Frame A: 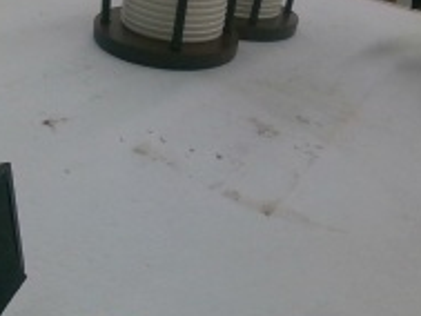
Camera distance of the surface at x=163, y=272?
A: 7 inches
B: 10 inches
A
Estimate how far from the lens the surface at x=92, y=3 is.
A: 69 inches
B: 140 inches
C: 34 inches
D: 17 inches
D
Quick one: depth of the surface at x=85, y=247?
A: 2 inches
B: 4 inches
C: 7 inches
C
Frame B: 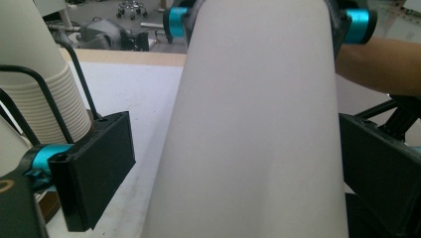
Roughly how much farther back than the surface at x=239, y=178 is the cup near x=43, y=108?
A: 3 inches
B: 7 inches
B
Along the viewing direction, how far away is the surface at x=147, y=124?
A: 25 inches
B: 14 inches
B
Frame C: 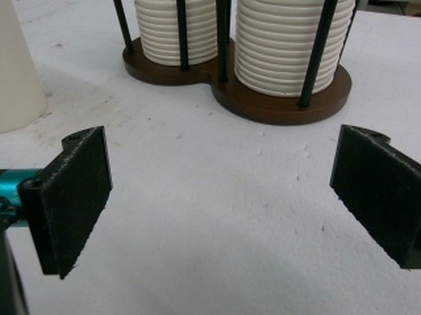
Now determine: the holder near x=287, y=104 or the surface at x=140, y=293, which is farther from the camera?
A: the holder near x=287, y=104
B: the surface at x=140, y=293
A
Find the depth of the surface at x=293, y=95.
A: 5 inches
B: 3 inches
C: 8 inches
C
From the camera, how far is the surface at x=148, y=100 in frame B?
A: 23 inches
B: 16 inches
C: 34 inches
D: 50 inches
B
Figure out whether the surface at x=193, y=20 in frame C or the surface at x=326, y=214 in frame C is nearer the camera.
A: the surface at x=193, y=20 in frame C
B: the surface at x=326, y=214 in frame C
B
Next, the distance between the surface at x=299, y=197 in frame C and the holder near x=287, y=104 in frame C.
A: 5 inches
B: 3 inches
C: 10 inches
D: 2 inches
B
